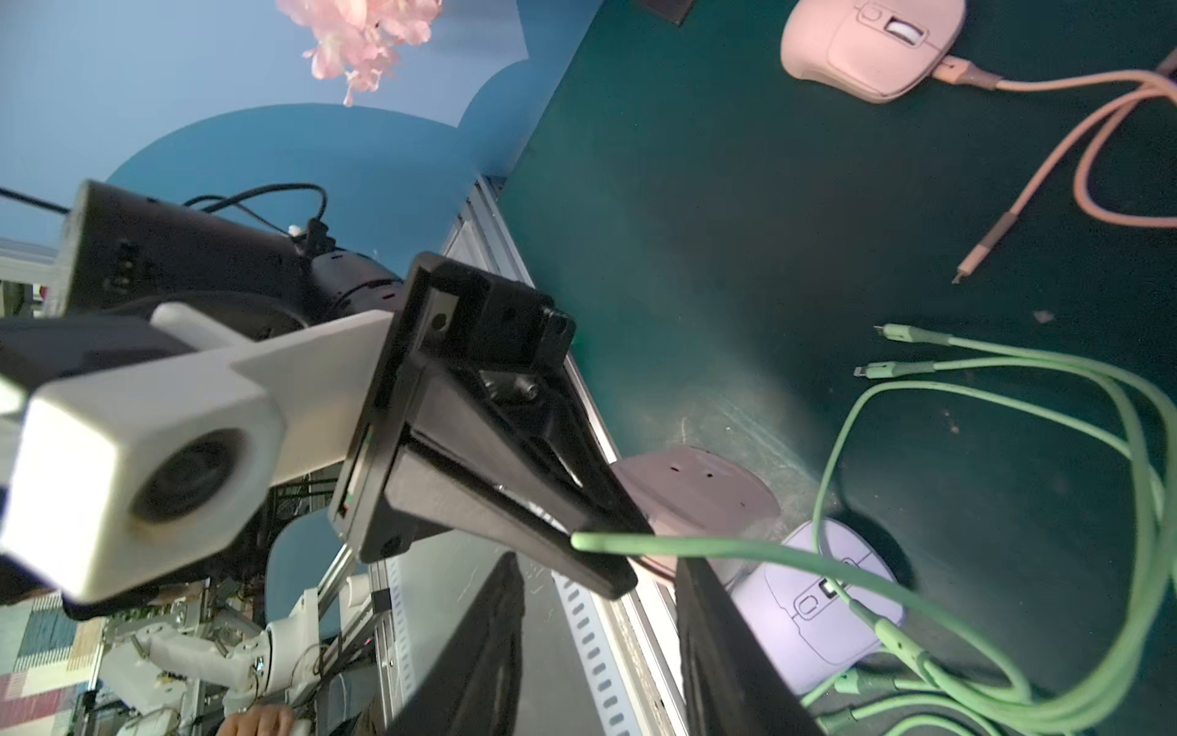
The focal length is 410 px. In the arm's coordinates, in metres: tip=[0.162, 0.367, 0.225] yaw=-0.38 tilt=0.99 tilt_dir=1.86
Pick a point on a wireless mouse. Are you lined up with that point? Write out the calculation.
Wireless mouse: at (868, 47)
Going straight down, the gripper lands at: (843, 507)
Error right in the picture ≈ 0.055 m
Error up in the picture ≈ 0.248 m
Picture right, in the arm's axes = (cos(yaw), sin(yaw)) = (cos(-0.38), sin(-0.38)) = (0.929, -0.371)
Picture up, in the arm's axes = (-sin(yaw), cos(yaw)) = (0.371, 0.929)
Move = error right · picture right + error up · picture up = 0.055 · (0.929, -0.371) + 0.248 · (0.371, 0.929) = (0.143, 0.210) m
New position = tip + move = (0.162, 0.367) + (0.143, 0.210) = (0.305, 0.577) m
Length of the move = √(0.143² + 0.210²) = 0.254 m
Lined up (within 0.02 m)? 0.254 ≥ 0.02, so no
